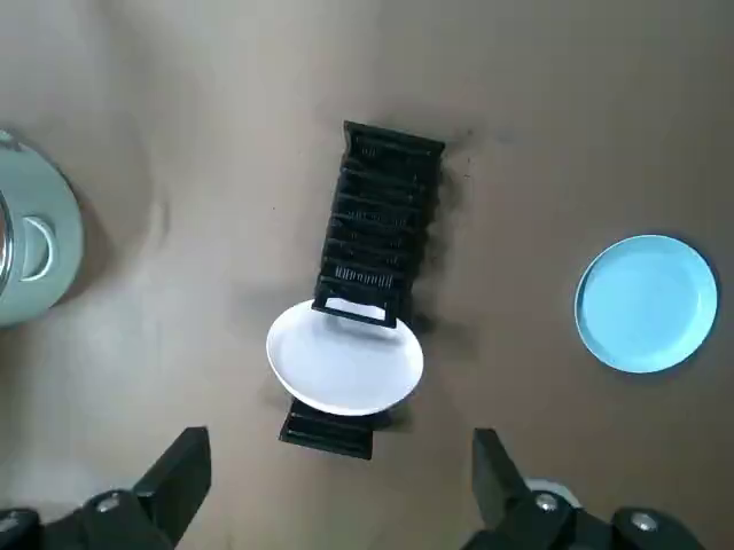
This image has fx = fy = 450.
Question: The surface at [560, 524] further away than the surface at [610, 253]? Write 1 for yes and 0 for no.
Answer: 0

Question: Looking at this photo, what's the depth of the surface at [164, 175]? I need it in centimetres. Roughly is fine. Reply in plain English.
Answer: Looks like 59 centimeters.

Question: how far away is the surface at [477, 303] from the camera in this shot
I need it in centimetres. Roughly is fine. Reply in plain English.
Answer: Approximately 60 centimeters.

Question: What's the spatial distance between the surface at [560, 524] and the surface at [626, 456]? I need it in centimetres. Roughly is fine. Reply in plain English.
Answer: Around 66 centimeters, point to point.

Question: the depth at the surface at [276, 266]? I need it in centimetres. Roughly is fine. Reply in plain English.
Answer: 60 centimeters or so.

